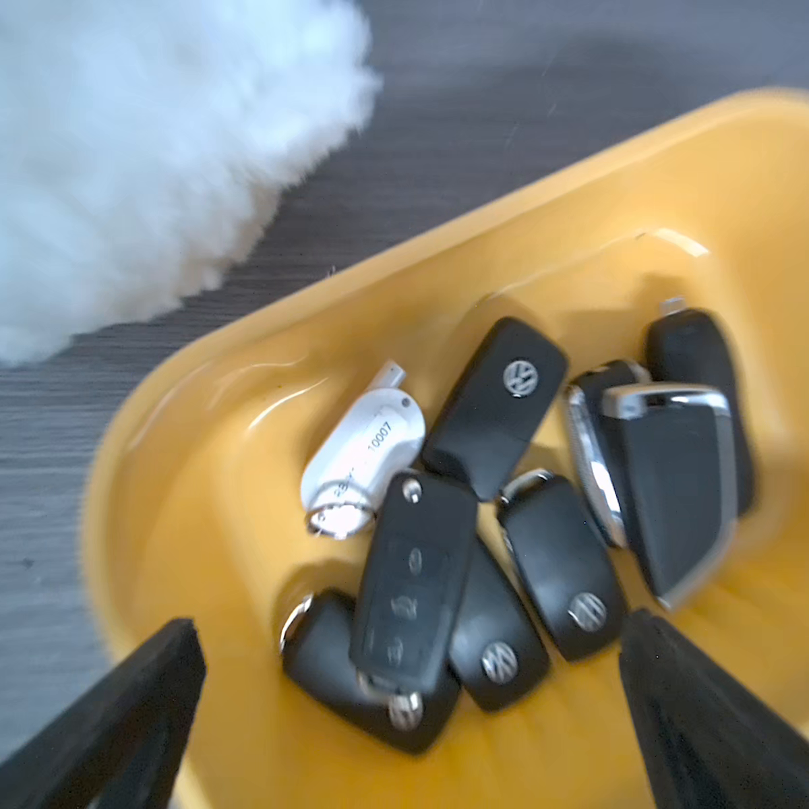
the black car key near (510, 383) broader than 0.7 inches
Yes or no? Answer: Yes.
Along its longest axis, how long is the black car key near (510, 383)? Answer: 2.2 inches.
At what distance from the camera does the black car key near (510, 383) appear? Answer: 6.2 inches.
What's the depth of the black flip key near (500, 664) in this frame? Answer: 6.3 inches.
